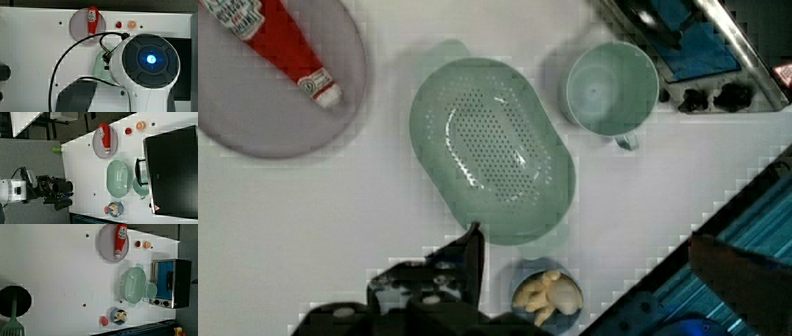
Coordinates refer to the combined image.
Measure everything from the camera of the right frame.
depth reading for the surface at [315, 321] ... 0.091m
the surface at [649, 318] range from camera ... 0.580m
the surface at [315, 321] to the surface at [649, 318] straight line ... 0.570m
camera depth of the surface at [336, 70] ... 0.482m
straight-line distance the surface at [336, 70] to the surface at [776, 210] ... 0.583m
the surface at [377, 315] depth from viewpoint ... 0.100m
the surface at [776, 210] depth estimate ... 0.577m
